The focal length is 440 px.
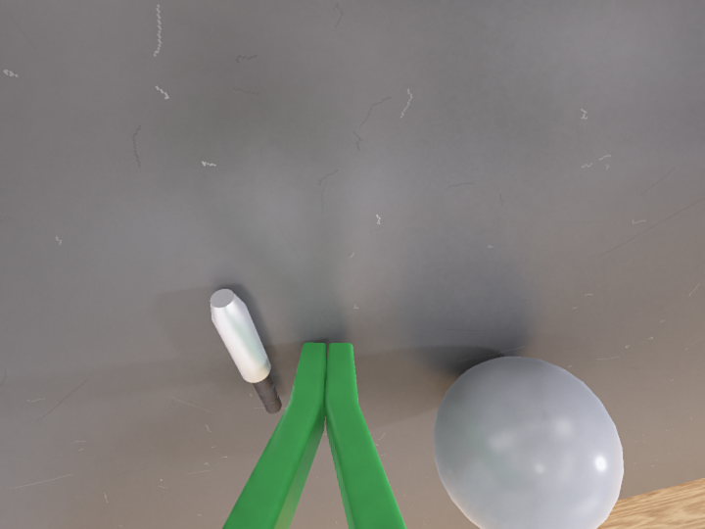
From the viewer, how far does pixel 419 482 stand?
0.981ft

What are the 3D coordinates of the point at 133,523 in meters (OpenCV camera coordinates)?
(-0.127, 0.150, 0.258)

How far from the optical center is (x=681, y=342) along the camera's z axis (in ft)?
0.682

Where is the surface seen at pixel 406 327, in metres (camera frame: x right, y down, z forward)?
(0.019, 0.022, 0.157)

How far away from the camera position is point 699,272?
0.165 meters

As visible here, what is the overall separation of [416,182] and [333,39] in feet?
0.132

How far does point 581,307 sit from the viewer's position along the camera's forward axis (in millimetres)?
168

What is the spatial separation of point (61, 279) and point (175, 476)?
0.479 feet

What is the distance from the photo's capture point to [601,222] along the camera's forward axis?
0.440 feet

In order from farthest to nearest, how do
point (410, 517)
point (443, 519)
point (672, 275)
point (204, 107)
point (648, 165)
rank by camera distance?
point (443, 519) > point (410, 517) > point (672, 275) > point (648, 165) > point (204, 107)

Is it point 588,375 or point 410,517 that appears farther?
point 410,517

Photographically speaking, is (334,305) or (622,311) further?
(622,311)

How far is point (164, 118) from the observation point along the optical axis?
87 mm

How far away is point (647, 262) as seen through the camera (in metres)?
0.154

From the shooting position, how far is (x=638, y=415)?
0.277 meters

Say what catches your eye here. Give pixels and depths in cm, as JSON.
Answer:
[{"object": "ball", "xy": [527, 448], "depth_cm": 14.0}, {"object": "plug", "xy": [244, 345], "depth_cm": 13.1}]

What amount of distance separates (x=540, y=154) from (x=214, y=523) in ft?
0.964

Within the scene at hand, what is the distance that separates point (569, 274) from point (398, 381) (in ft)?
0.260
